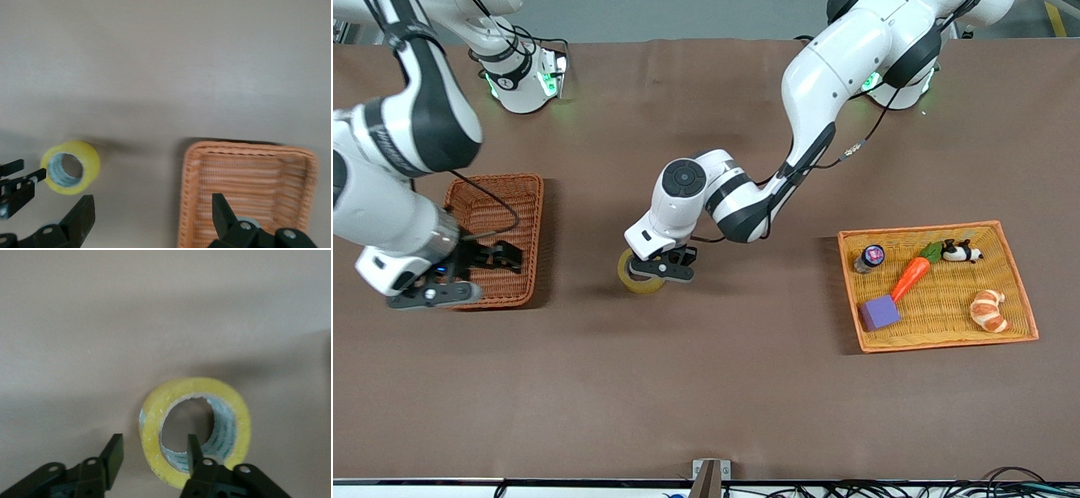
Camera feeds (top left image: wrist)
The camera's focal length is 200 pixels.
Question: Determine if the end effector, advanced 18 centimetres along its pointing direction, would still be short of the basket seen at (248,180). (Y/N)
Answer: Y.

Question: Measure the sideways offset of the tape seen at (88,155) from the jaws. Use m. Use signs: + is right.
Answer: -0.149

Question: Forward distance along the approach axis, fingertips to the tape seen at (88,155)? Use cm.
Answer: 24.7

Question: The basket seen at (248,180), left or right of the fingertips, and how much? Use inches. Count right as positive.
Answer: 7.5

